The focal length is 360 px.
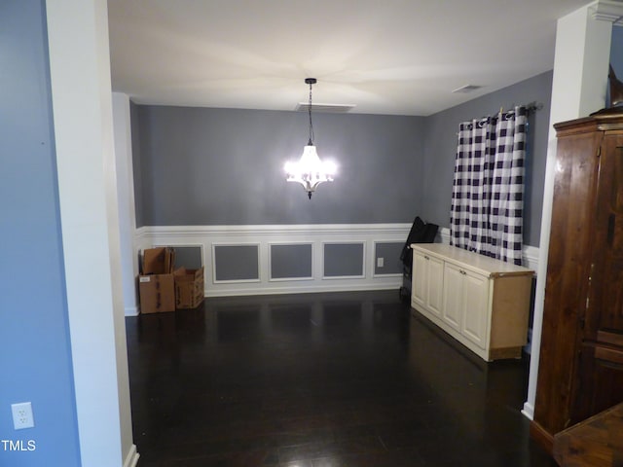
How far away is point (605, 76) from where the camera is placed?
2043mm

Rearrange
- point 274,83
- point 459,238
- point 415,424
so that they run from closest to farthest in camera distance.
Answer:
1. point 415,424
2. point 274,83
3. point 459,238

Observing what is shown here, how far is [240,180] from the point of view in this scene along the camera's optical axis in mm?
4773

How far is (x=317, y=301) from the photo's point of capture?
186 inches

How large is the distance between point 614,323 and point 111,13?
126 inches

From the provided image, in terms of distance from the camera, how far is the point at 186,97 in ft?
13.4

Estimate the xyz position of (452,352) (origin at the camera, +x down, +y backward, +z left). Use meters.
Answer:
(1.10, -3.33, -1.29)

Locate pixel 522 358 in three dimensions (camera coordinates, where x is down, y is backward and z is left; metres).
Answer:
(1.11, -3.21, -1.87)

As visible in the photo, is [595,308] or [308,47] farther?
[308,47]

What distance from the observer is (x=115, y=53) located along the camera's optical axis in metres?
2.67

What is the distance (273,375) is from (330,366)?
0.49 meters

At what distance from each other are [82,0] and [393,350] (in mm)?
3254

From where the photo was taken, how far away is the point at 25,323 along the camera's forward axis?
162cm

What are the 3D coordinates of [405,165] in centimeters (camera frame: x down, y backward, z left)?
(-96, -513, -133)

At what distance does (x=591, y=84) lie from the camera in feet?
6.66

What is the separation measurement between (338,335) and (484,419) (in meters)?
1.57

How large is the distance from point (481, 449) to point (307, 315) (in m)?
2.37

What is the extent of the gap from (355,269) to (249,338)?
80.9 inches

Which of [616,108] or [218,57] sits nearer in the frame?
[616,108]

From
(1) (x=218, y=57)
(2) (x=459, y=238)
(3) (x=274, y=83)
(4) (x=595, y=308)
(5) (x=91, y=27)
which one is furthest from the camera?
(2) (x=459, y=238)

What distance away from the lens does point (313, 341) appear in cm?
351

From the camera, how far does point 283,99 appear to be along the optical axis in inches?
162
